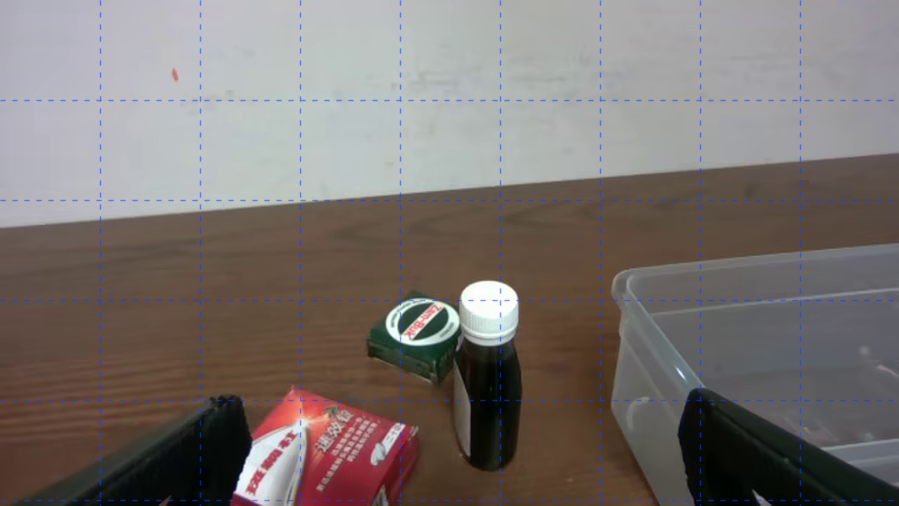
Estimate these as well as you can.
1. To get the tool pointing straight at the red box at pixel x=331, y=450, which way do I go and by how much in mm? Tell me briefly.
Correction is 65 mm to the left and 130 mm down.
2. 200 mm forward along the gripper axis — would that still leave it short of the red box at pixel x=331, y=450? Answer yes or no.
no
